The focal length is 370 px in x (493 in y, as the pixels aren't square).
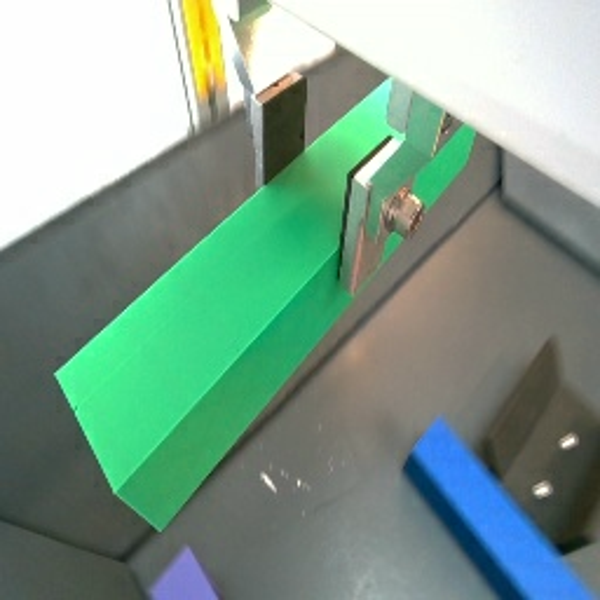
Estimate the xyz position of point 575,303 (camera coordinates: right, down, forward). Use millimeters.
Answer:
(330, 1, 425)

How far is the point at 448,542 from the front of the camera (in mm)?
309

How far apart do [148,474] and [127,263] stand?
0.701ft

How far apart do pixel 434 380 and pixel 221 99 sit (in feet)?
1.023

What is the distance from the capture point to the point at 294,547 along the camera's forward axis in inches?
12.13

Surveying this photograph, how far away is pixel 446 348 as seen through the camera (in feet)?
1.305

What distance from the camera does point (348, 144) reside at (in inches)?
6.99

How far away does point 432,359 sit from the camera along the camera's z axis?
392 millimetres

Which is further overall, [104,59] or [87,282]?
[104,59]

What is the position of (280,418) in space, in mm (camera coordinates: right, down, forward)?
(-13, 86, 362)

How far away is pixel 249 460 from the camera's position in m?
0.343

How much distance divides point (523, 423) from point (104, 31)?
1.484ft

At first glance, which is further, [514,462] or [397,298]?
[397,298]

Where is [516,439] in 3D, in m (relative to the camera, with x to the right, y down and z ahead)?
(0.205, 0.094, 0.333)

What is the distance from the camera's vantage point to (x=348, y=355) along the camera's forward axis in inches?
15.56

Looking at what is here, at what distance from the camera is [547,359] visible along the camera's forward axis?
352mm

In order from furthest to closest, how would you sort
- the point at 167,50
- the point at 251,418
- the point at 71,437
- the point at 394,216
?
1. the point at 167,50
2. the point at 71,437
3. the point at 251,418
4. the point at 394,216

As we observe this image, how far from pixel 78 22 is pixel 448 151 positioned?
296 mm

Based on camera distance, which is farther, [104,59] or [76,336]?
[104,59]

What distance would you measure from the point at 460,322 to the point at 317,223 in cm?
31.9

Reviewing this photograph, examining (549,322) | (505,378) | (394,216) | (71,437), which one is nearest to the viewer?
(394,216)

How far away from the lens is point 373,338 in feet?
1.327

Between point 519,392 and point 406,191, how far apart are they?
0.279m
